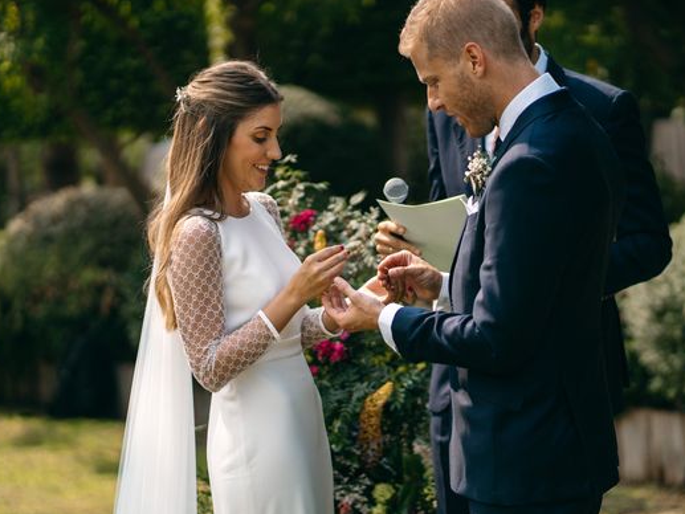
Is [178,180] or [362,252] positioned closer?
[178,180]

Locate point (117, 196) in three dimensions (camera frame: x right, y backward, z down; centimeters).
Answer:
(-223, -1257, -60)

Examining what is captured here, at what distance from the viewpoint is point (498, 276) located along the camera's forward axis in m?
2.93

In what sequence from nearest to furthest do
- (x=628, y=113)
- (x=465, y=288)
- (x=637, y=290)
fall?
(x=465, y=288) → (x=628, y=113) → (x=637, y=290)

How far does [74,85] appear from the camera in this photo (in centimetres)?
1037

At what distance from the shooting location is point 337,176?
39.3 feet

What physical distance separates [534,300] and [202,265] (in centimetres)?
116

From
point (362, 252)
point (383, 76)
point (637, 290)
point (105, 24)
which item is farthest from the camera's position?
point (383, 76)

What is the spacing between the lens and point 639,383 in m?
8.09

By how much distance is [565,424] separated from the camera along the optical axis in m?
3.04

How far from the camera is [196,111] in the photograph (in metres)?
3.89

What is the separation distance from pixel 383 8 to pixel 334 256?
435 inches

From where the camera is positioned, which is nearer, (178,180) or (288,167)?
(178,180)

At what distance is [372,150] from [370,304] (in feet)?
29.6

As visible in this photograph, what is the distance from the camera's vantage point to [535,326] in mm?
2942

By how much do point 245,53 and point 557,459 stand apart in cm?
914

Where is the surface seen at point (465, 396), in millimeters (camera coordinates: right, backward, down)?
(309, -3193, 350)

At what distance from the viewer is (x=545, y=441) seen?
9.93 ft

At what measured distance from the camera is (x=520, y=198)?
2.92 m

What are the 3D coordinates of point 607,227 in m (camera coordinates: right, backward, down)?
(0.63, -3.05, -0.07)

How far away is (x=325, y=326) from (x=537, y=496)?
1.17m

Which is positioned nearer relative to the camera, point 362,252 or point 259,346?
point 259,346

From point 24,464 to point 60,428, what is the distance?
3.96 ft
